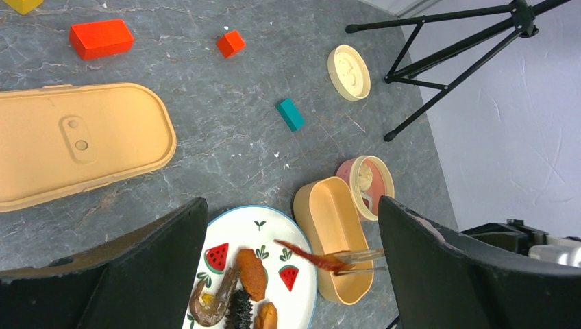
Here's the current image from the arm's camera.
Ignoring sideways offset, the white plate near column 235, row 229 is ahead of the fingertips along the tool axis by 4 inches.
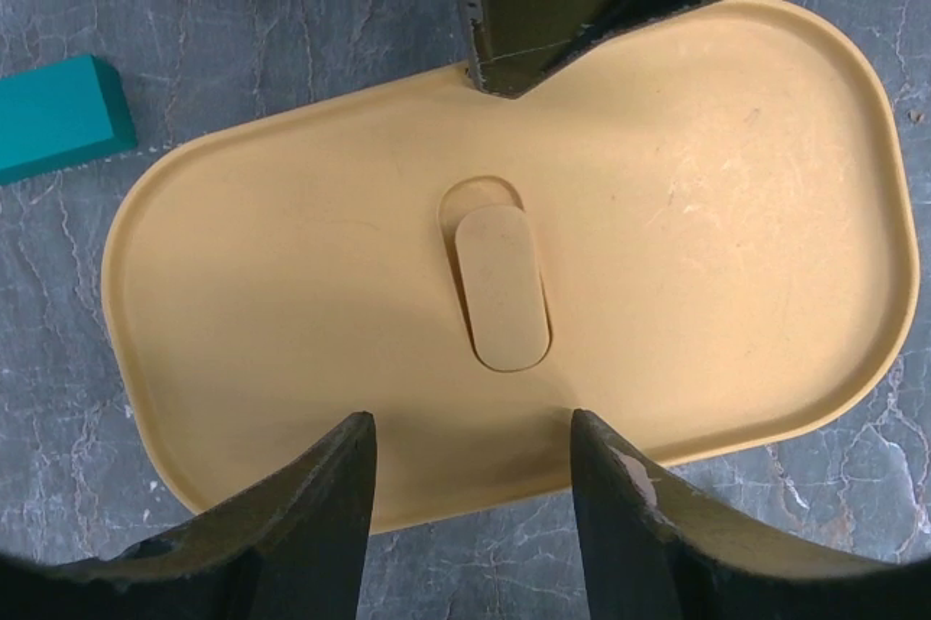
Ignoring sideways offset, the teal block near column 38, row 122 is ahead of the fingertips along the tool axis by 4 inches.
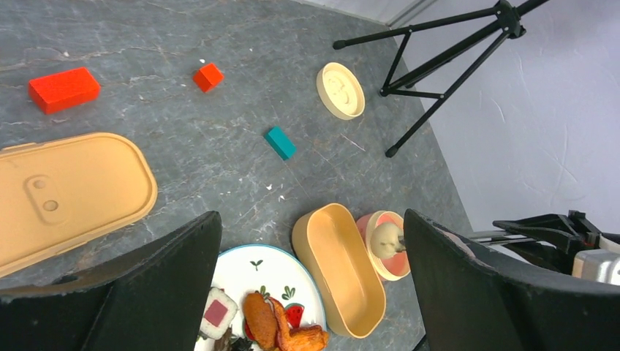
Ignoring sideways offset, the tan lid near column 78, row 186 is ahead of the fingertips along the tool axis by 4 inches.
